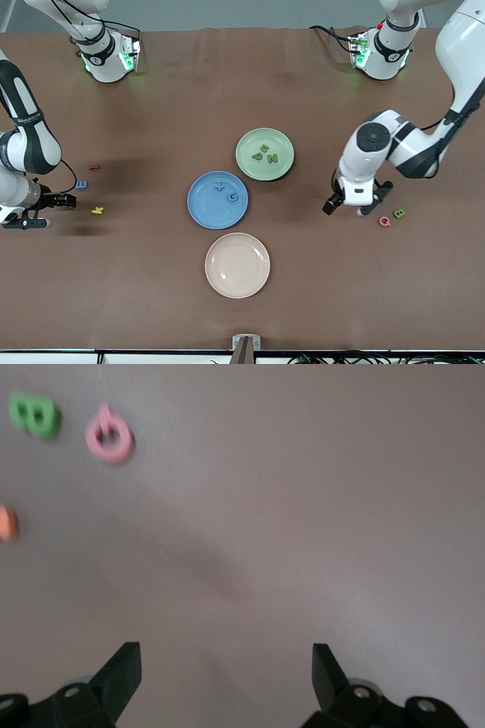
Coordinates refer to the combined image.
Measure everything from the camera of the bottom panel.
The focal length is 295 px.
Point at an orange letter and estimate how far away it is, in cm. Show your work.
Pixel: (6, 523)
Edge pixels: (9, 507), (9, 541)
Size in the image = 541 − 507 = 34 px
Actual size ≈ 2.5 cm
Depth = focal length × actual size ÷ size in the image = 295 × 2.5 ÷ 34 = 21.7 cm
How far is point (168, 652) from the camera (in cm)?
23.4
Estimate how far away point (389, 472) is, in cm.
23.4
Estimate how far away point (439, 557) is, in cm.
23.9
